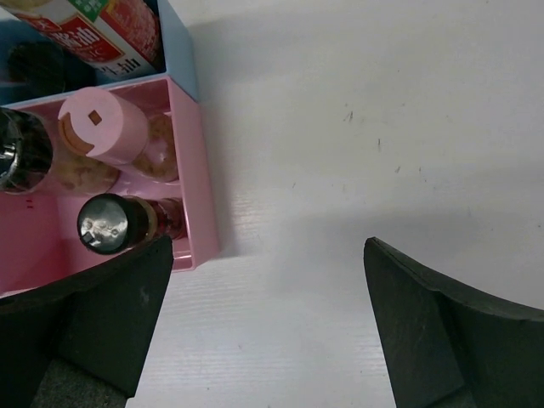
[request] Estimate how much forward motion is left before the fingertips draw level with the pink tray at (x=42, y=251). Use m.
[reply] About 0.080 m.
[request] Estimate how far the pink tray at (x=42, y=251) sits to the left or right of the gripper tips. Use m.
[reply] Left: 0.216 m.
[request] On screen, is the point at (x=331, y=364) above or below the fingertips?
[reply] Below.
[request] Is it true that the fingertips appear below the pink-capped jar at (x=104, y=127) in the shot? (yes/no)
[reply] Yes.
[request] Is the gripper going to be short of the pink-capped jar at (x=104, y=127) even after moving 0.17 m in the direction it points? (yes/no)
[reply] No.
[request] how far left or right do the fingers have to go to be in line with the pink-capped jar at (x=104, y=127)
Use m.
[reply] Left: 0.108 m.
